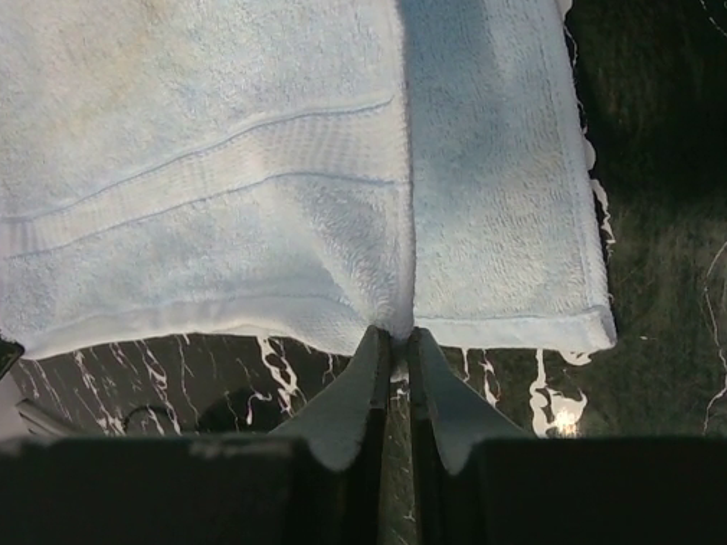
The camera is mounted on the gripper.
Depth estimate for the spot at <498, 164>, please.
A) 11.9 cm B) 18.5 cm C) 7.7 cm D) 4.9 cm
B) 18.5 cm

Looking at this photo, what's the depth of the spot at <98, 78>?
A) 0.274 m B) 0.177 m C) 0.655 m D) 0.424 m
A) 0.274 m

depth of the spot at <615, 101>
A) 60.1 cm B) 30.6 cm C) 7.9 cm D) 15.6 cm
D) 15.6 cm

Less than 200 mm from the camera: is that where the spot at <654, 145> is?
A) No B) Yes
B) Yes

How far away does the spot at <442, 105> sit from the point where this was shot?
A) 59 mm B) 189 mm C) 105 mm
B) 189 mm

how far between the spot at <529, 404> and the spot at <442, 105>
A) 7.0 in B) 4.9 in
B) 4.9 in

